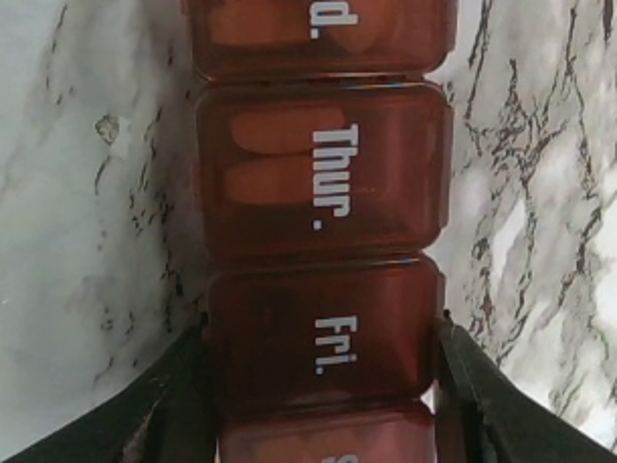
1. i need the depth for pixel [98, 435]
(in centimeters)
9.5 centimeters
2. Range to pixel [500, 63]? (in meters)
0.152 meters
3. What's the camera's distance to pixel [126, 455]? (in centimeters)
8.9 centimeters
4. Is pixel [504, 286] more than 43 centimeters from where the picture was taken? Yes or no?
no
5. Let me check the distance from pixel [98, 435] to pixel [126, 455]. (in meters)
0.008 meters
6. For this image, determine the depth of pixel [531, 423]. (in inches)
3.7 inches
